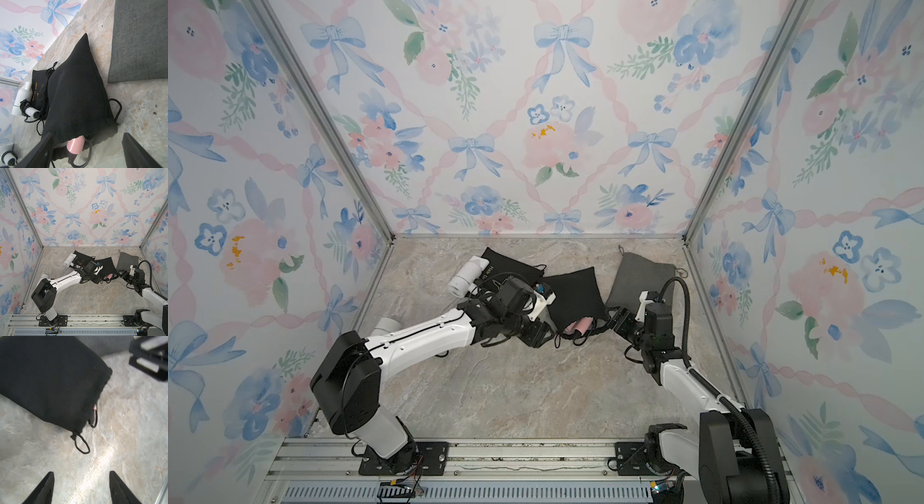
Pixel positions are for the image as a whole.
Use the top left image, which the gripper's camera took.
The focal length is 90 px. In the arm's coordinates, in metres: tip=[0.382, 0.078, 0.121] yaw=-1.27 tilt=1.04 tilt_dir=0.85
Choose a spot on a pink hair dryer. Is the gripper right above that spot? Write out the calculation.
Pink hair dryer: at (75, 145)
Spot straight below the gripper: (130, 131)
Gap right in the picture ≈ -0.095 m
Gap up in the picture ≈ -0.026 m
Picture right, in the arm's axes = (cos(yaw), sin(yaw)) = (cos(-1.27), sin(-1.27)) = (0.296, -0.955)
Picture up, in the arm's axes = (-sin(yaw), cos(yaw)) = (0.955, 0.296)
Move = gap right × picture right + gap up × picture up = -0.095 × (0.296, -0.955) + (-0.026) × (0.955, 0.296) = (-0.053, 0.083) m
New position = tip + move = (0.382, 0.078) + (-0.053, 0.083) = (0.329, 0.161) m
Length of the move = √((-0.053)² + 0.083²) = 0.098 m
Lined up (within 0.02 m)? 0.098 ≥ 0.02, so no
